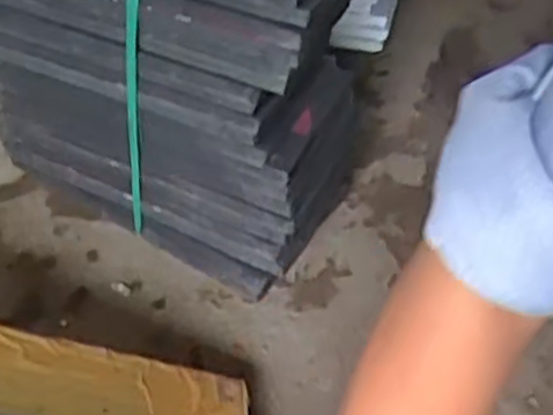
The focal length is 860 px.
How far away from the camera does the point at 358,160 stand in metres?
0.90

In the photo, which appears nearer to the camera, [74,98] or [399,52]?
[74,98]

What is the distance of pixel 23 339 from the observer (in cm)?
55.4

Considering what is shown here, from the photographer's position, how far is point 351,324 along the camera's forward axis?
714 mm

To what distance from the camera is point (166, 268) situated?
73.8 cm

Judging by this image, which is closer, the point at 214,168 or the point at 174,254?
the point at 214,168

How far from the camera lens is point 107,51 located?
0.64m

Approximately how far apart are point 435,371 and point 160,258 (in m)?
0.41

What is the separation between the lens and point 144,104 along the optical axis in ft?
2.12

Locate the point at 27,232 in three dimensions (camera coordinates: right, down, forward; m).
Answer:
(-0.220, 0.023, 0.749)

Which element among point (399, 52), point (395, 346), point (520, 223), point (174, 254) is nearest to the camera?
point (520, 223)

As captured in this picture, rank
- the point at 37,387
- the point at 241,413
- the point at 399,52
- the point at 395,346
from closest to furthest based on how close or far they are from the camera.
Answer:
the point at 395,346 → the point at 37,387 → the point at 241,413 → the point at 399,52

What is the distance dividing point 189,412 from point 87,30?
0.943 feet

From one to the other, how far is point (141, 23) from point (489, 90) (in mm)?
353

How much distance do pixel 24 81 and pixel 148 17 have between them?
0.15 metres

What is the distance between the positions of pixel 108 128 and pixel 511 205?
0.44 metres

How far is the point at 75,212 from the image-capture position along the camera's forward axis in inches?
29.99

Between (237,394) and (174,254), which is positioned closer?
(237,394)

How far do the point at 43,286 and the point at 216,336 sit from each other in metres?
0.16

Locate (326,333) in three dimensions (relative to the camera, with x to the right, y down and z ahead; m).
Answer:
(0.040, 0.101, 0.706)

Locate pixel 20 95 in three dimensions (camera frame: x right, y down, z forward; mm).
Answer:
(-214, -93, 699)

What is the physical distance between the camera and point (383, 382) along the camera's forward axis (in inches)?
14.70

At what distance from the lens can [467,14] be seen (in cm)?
121.4
